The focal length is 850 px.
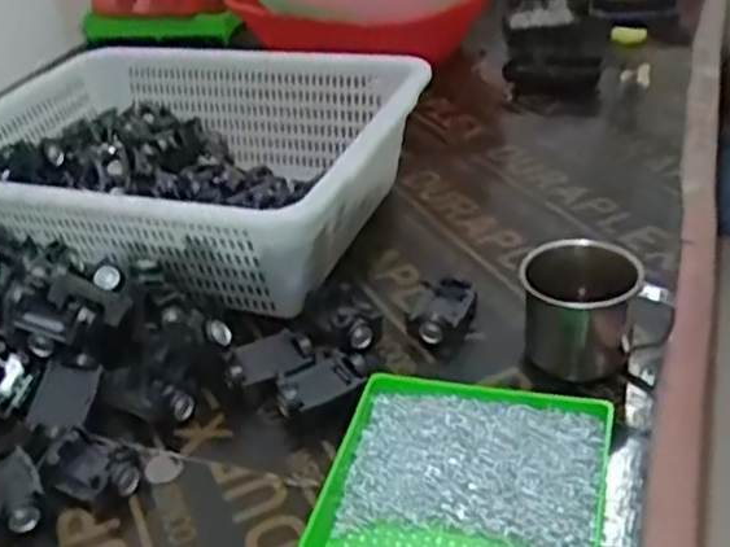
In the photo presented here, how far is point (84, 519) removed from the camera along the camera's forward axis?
523mm

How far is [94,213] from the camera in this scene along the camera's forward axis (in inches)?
25.40

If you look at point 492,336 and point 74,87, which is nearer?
point 492,336

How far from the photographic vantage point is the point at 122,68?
2.995 ft

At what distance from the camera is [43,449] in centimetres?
56.2

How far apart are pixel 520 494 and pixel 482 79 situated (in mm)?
683

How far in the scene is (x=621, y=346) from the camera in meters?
0.598

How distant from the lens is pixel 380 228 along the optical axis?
812 millimetres

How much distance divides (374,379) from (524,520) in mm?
132

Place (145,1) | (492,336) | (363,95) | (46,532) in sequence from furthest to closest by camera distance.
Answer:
(145,1), (363,95), (492,336), (46,532)

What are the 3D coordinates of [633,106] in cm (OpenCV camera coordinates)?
(30.5, -19.0, 97.9)

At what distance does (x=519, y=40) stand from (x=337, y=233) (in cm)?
59.5

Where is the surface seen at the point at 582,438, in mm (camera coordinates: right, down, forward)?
(126, 95, 496)

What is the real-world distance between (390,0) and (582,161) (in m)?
0.377

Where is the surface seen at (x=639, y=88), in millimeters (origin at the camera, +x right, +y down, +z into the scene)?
(313, -210, 980)

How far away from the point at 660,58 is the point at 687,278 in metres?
0.439

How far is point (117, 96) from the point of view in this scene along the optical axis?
914mm

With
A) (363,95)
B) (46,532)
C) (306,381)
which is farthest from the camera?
(363,95)

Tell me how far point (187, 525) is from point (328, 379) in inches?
5.27

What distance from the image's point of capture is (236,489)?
529 millimetres

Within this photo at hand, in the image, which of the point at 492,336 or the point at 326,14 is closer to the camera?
the point at 492,336

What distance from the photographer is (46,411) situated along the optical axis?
57.2 cm

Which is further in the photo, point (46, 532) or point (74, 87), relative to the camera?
point (74, 87)
